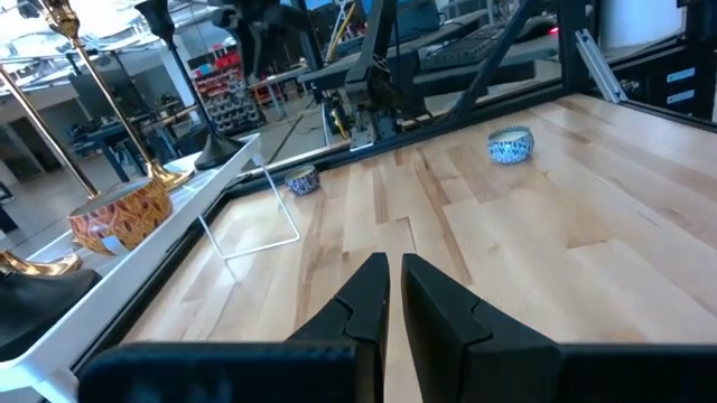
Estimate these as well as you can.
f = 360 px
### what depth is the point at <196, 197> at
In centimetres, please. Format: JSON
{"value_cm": 30.3}

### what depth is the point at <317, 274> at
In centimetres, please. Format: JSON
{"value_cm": 43.7}

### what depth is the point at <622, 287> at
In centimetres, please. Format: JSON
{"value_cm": 28.7}

